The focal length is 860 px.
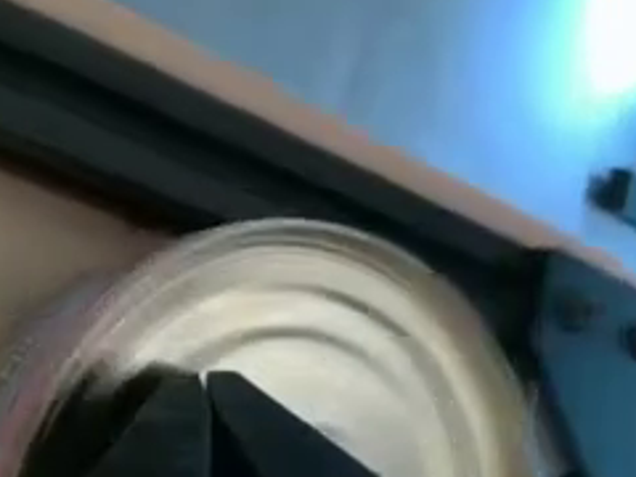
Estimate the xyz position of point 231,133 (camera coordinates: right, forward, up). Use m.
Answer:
(-0.016, 0.155, 0.019)

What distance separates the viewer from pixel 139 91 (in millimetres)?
144

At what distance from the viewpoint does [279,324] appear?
12.3 centimetres

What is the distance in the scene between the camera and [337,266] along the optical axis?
0.423ft

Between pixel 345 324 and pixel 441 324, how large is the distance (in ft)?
0.056

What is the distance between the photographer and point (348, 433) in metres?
0.127

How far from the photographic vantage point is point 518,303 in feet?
0.638

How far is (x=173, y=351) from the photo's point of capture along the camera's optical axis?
112 millimetres

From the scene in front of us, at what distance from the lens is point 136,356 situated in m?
0.109

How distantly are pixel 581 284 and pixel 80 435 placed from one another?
0.421 feet

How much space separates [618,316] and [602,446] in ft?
0.097

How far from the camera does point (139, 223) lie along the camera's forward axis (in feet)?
0.498

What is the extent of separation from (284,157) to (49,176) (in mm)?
44

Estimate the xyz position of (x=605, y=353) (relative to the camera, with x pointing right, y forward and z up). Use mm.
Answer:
(58, 198, -25)

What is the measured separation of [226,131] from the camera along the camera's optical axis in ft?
0.506

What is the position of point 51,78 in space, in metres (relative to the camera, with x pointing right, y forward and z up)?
(-0.043, 0.136, 0.026)
